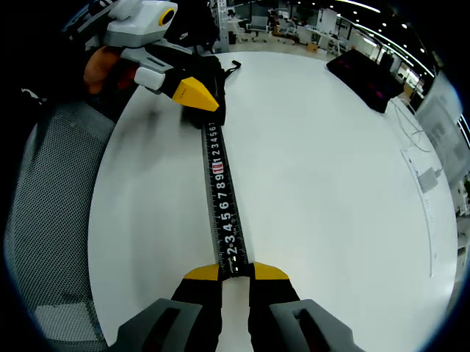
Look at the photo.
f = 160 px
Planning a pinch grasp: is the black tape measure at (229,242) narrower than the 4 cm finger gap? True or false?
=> True.
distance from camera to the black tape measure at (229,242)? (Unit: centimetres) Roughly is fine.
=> 11 cm.
